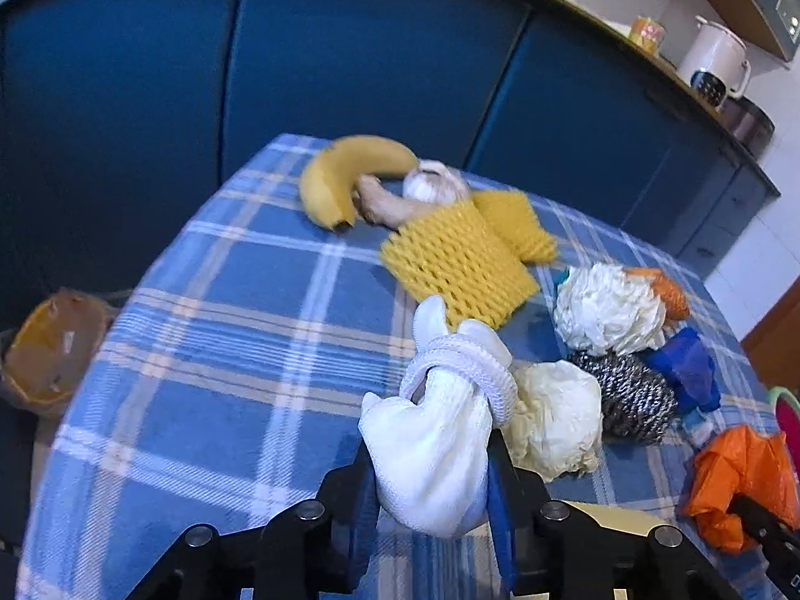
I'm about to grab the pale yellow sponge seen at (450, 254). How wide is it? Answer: Around 3.1 inches across.
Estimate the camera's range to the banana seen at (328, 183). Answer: It's roughly 8.7 inches from the lens.
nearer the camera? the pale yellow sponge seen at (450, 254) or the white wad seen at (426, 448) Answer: The nearer one is the white wad.
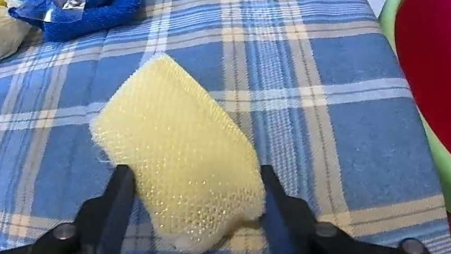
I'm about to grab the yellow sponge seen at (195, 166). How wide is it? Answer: Around 1.9 inches across.
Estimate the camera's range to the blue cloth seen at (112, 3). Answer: It's roughly 7.8 inches from the lens.
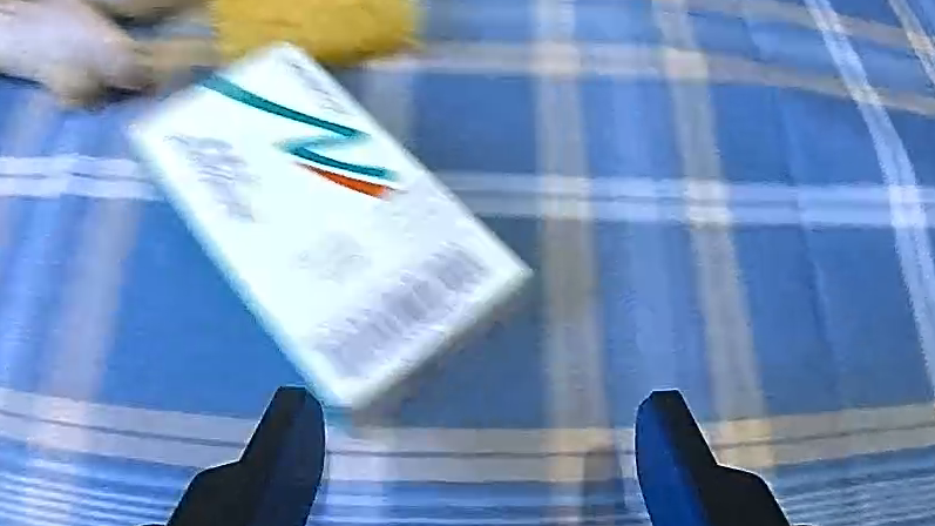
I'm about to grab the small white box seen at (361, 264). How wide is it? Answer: Around 1.9 inches across.
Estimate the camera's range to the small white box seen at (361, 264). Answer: It's roughly 5.9 inches from the lens.
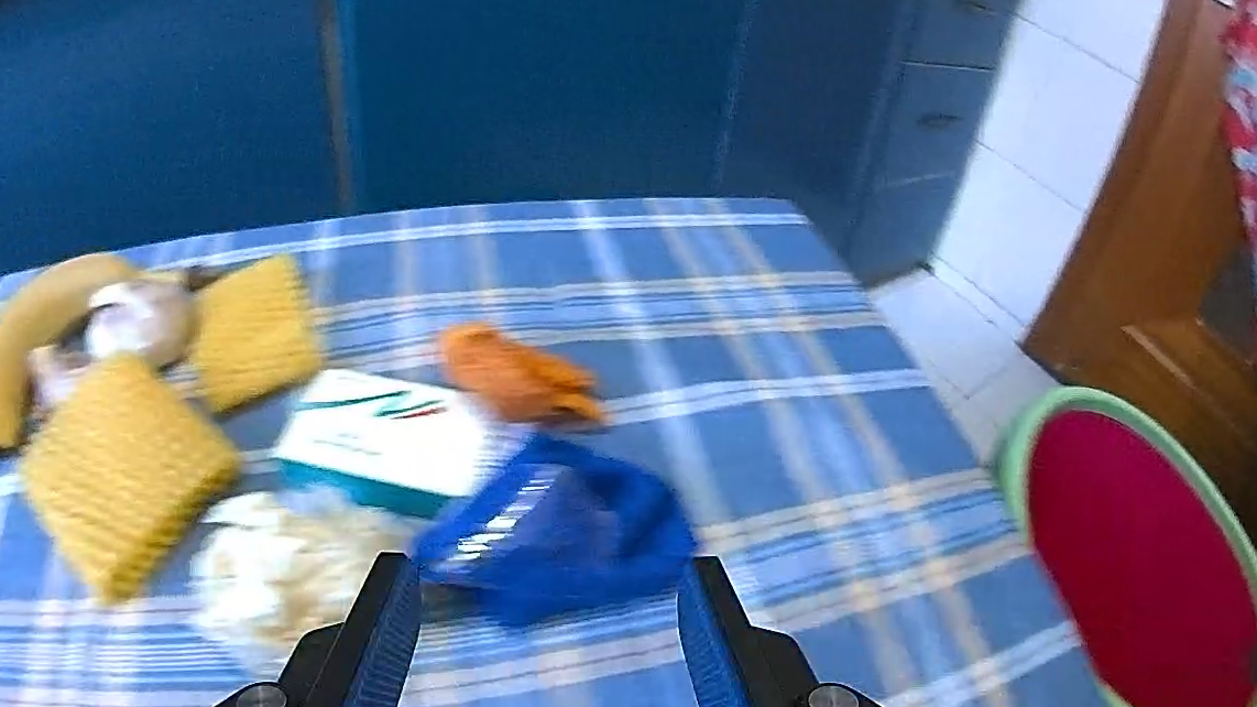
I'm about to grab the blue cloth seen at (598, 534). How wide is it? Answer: Around 2.8 inches across.
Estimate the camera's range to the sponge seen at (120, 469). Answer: It's roughly 8.5 inches from the lens.
